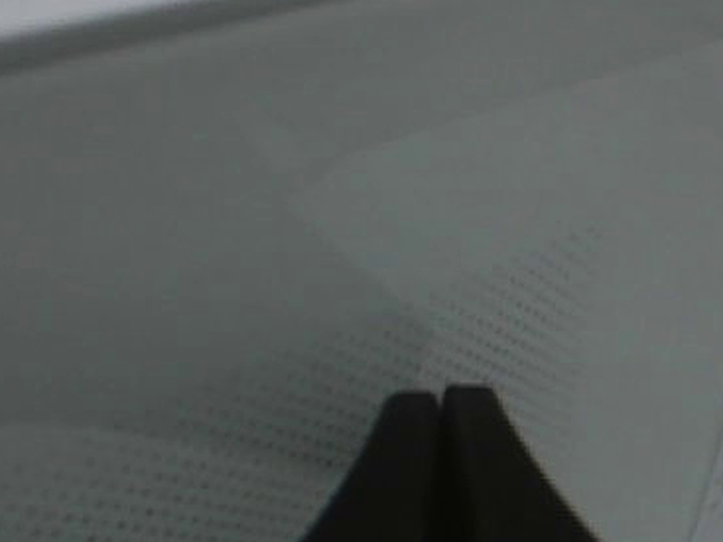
**Question:** Is point x=712, y=166 or point x=215, y=144 the nearer one?
**Answer:** point x=215, y=144

**Question:** What's the camera's distance to point x=442, y=324, in m?
**Answer:** 0.121 metres

**Question:** Need depth of point x=44, y=446 from the camera. Give it in m.
**Answer:** 0.096 metres

**Question:** Point x=712, y=166 to point x=290, y=20, how far, in m?
**Answer:** 0.079 metres

**Question:** Nearer to camera: point x=290, y=20, or point x=605, y=172?
**Answer:** point x=290, y=20

